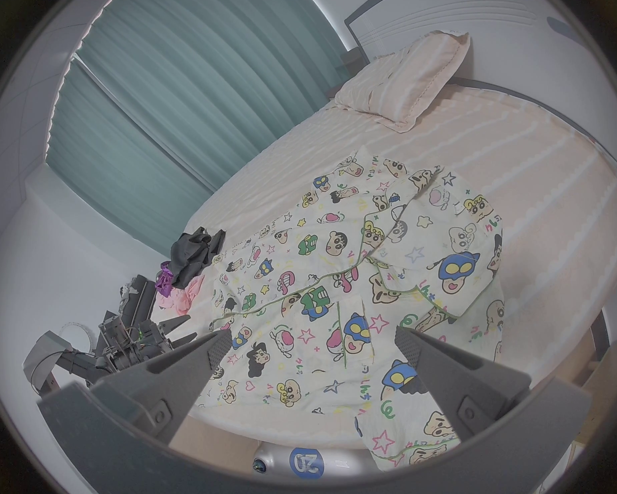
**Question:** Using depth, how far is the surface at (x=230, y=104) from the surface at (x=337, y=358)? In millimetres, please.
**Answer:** About 1730 mm

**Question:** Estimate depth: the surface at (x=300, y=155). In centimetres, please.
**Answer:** About 64.6 cm

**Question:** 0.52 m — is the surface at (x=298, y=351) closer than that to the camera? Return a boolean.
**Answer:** True

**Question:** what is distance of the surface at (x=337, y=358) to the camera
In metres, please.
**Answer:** About 0.197 m

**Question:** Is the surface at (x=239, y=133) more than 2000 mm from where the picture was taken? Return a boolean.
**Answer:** False

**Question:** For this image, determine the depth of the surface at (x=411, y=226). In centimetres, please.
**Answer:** About 23.4 cm

